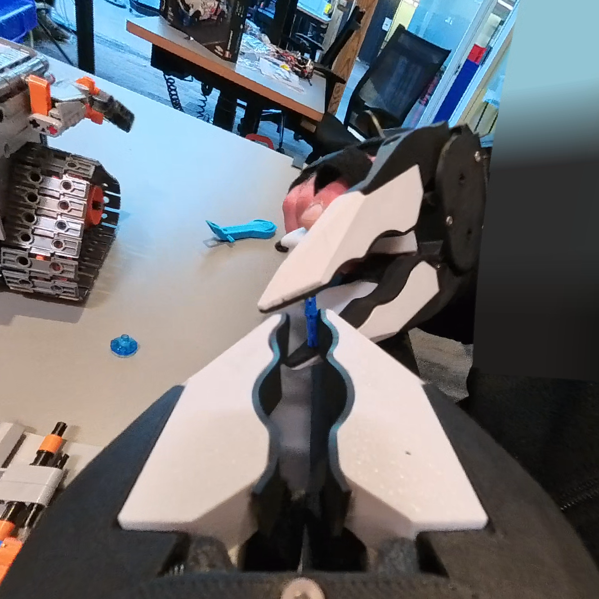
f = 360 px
What distance separates the table at pixel 14,364 from the camera? ~20.3 centimeters
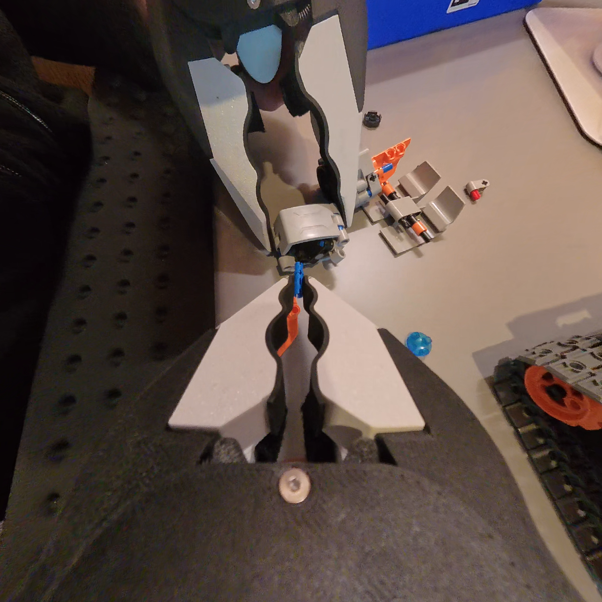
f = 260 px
What distance separates the spot at pixel 74,301 from the camera? ~15.5 centimeters
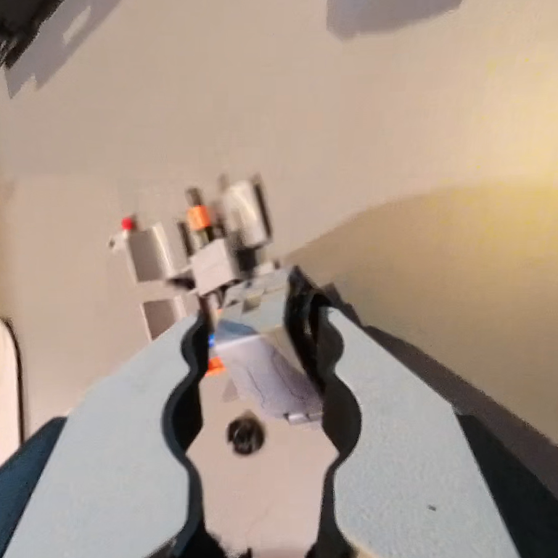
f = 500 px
What distance separates the grey motor-like block at pixel 262,363 from the camera? ~14.5 centimeters
